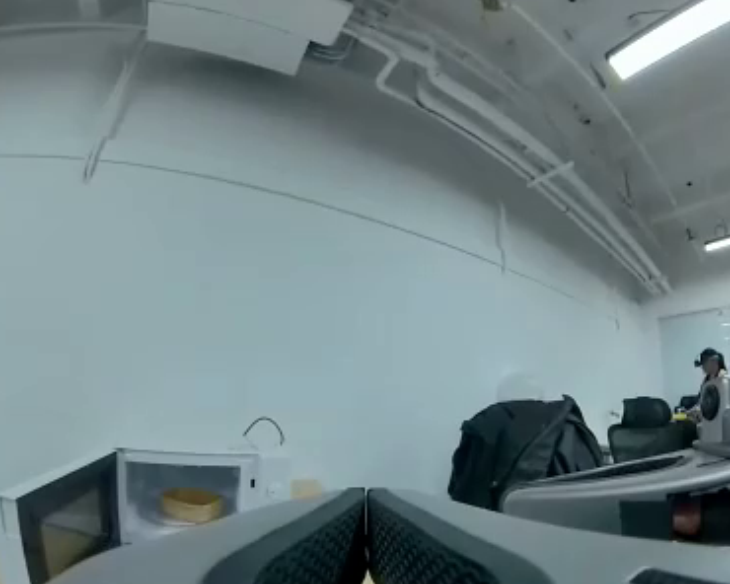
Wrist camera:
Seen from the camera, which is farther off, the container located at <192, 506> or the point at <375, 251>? point at <375, 251>
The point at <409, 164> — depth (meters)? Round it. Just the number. 2.0
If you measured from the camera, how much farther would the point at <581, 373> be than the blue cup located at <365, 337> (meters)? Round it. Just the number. Not in the image
